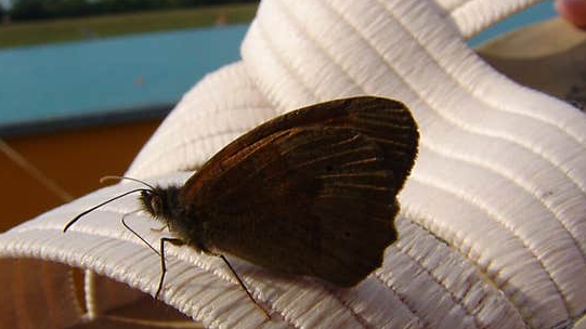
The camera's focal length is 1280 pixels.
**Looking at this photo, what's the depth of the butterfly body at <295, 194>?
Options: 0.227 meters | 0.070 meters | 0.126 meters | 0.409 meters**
0.126 meters

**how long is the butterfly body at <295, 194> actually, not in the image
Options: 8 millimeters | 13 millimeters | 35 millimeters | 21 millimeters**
35 millimeters

